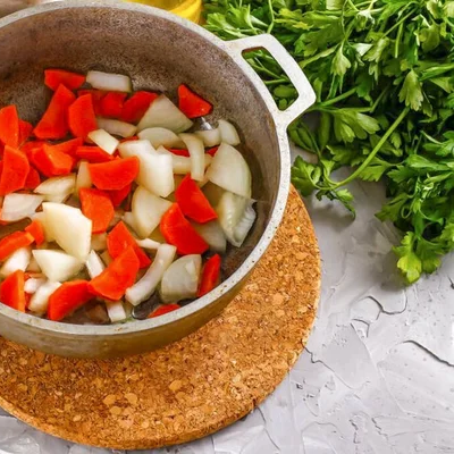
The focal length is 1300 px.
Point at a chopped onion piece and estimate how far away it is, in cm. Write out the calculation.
Pixel: (151, 275)
Edge pixels: (131, 303), (174, 246)
Span in pixels = √((174 − 131)² + (303 − 246)²) = 71 px
Actual span ≈ 3.9 cm
Distance from the camera = focal length × actual span ÷ span in pixels = 1300 × 3.9 ÷ 71 = 71.4 cm
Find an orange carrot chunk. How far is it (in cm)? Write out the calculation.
Pixel: (117, 276)
Edge pixels: (98, 295), (136, 255)
Span in pixels = √((136 − 98)² + (295 − 255)²) = 55 px
Actual span ≈ 3.0 cm
Distance from the camera = focal length × actual span ÷ span in pixels = 1300 × 3.0 ÷ 55 = 70.9 cm
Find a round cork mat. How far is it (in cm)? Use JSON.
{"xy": [166, 373], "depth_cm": 70.1}
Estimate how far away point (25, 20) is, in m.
0.730
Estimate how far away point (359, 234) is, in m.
0.774
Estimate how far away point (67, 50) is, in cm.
76.1
